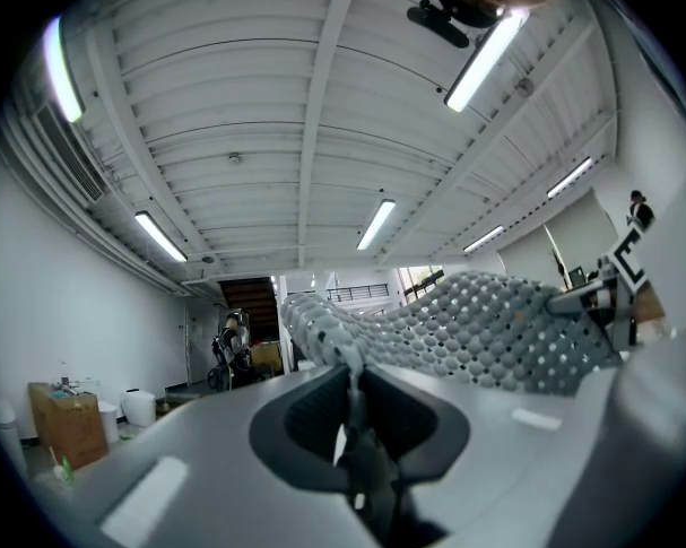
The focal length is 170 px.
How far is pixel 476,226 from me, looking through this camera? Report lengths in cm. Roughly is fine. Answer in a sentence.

Looking through the camera, pixel 476,226 is about 330 centimetres away.

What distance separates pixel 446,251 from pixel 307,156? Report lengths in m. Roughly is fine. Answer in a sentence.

The distance of pixel 446,251 from pixel 307,156 is about 4.43 metres.

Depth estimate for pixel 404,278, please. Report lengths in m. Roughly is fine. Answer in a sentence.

The distance from the camera to pixel 404,278 is 5.45 metres.

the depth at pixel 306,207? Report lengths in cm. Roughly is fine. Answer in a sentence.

From where the picture was taken, pixel 306,207 is about 210 centimetres away.

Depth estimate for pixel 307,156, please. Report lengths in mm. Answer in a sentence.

Relative to the camera, pixel 307,156 sits at a depth of 1453 millimetres.

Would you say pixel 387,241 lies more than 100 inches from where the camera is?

yes

